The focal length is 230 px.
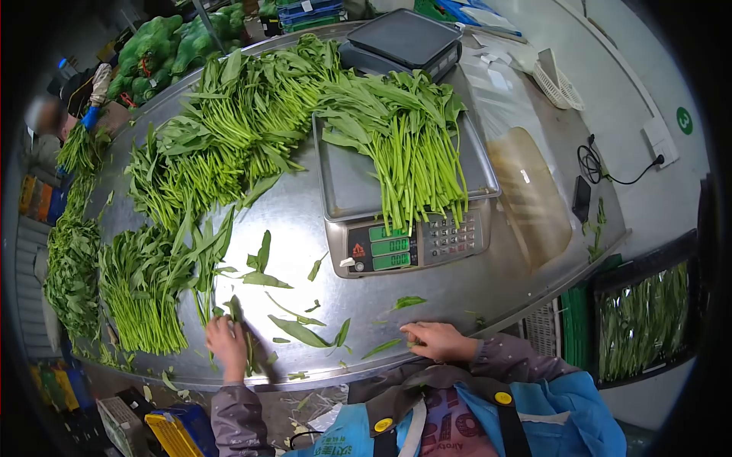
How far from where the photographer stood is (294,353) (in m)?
0.44

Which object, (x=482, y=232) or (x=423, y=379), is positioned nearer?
(x=423, y=379)

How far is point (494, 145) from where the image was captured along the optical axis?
20.73 inches

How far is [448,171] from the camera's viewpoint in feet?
1.16

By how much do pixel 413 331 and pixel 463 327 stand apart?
15.2cm

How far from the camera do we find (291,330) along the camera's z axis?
45.2 cm

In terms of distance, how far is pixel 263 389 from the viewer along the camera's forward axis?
0.41m

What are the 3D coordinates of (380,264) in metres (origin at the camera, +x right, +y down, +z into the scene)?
(0.042, 0.060, 0.448)

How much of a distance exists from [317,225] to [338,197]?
0.424 ft

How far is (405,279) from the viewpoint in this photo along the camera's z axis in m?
0.48

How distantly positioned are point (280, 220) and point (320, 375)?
0.36m

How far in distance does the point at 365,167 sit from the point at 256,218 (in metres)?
0.28

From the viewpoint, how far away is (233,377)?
0.32m

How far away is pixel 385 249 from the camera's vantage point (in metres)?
0.44

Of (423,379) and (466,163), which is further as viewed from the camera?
(466,163)

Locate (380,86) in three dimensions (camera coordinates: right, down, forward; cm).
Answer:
(4.2, -27.7, 37.6)

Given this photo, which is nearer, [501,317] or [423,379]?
[423,379]

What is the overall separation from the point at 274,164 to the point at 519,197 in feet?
2.06

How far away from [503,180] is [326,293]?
533mm

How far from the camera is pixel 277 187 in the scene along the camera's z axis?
20.56 inches

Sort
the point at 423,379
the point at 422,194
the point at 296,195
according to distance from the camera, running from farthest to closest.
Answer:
the point at 296,195 > the point at 422,194 > the point at 423,379

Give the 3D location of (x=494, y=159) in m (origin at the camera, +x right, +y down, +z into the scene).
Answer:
(0.365, -0.200, 0.532)

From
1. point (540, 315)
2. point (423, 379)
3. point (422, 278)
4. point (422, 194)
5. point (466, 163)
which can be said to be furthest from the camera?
point (540, 315)
